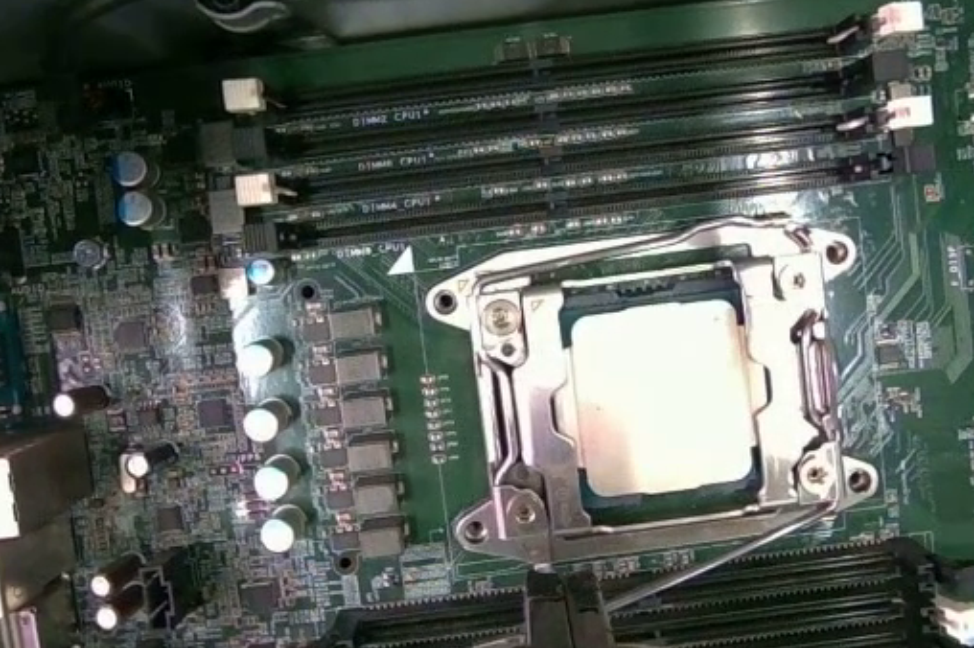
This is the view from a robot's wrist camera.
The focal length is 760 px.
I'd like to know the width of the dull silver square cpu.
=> About 4.0 cm
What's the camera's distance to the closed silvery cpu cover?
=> About 17.7 cm
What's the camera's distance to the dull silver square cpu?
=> About 17.4 cm
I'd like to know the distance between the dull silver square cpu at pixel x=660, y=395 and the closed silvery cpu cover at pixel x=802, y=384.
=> About 3.4 cm
